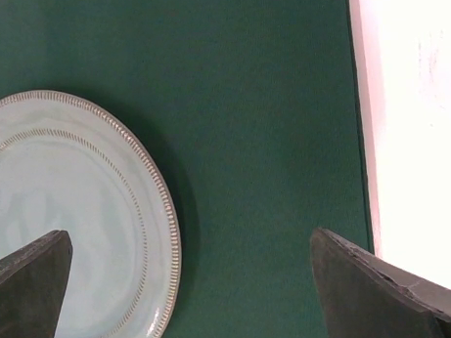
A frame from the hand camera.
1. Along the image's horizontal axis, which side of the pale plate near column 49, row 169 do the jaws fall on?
right
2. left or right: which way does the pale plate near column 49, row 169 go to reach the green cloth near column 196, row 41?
right
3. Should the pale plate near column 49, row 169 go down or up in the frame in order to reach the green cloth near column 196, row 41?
up
